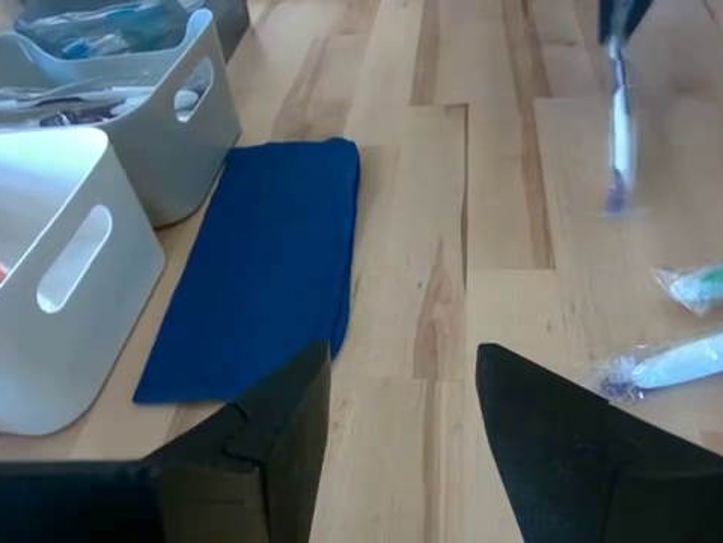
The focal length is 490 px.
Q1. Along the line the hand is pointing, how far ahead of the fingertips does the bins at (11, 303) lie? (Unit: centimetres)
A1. The bins at (11, 303) is 7.1 centimetres ahead.

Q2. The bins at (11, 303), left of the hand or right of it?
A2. From what I can see, left.

